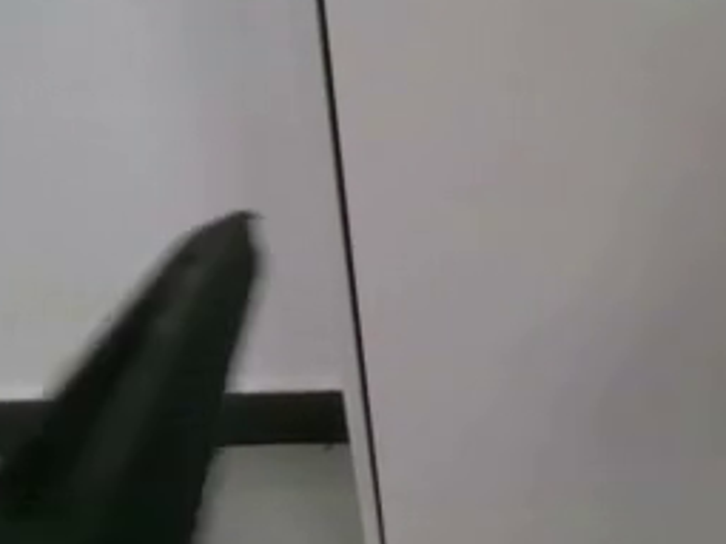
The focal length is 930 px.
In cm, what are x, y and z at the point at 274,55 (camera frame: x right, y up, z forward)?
(-5.2, 13.4, 59.0)

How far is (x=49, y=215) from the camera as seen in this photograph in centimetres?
68.9

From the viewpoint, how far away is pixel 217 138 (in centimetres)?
63.7

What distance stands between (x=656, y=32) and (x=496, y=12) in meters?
0.060

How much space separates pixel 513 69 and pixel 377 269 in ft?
0.367

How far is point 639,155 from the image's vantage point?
0.364 metres

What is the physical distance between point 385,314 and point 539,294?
0.232 ft

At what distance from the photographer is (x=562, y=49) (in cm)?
33.4

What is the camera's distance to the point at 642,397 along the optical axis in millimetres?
466

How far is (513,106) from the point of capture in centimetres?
35.1

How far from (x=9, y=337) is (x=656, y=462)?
515 mm

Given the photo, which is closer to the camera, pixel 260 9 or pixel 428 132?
pixel 428 132

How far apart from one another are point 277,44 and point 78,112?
0.143 metres

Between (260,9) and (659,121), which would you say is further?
(260,9)

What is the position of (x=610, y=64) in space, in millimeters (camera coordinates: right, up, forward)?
(93, 78, 338)

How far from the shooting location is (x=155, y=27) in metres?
0.584

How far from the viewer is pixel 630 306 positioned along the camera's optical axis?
421 mm

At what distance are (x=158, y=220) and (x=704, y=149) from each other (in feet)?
1.416

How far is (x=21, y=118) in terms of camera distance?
25.01 inches

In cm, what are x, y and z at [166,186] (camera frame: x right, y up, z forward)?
(-13.2, 5.9, 66.8)
